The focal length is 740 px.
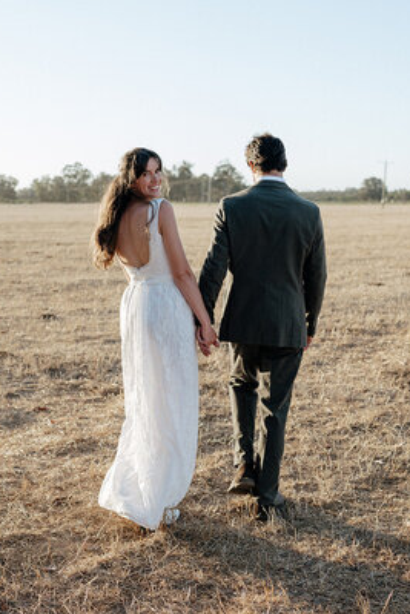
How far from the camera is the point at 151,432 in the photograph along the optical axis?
15.8 feet

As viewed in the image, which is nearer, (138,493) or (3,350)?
(138,493)

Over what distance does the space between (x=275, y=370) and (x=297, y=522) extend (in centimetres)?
104

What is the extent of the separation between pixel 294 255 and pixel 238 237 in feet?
1.27

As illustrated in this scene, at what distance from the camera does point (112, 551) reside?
461 cm

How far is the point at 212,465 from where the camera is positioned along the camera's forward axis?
19.9ft

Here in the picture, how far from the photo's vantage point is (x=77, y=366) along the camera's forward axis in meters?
9.48

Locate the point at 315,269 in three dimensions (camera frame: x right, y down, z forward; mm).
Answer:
(754, -257, 5064)

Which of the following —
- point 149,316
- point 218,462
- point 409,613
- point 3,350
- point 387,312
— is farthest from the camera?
point 387,312

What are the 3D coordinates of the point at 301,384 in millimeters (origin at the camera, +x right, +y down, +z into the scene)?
(1107, 885, 8525)

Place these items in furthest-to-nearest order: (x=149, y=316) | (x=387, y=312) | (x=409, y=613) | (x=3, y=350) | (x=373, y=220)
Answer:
1. (x=373, y=220)
2. (x=387, y=312)
3. (x=3, y=350)
4. (x=149, y=316)
5. (x=409, y=613)

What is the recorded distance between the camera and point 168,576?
14.3 ft

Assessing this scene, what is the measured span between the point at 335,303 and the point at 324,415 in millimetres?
6980

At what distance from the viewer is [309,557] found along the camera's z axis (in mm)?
4582

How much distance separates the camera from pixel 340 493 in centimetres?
554

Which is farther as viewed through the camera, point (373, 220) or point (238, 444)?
point (373, 220)

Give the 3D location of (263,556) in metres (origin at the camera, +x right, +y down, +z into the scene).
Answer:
(0.36, 1.52, 4.58)

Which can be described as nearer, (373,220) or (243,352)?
(243,352)

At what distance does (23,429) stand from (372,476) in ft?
10.8

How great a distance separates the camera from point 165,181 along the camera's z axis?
4.82 meters

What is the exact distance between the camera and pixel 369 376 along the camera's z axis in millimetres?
8822

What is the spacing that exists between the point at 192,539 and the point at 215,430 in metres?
2.29

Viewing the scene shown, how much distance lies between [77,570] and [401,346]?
6994 millimetres
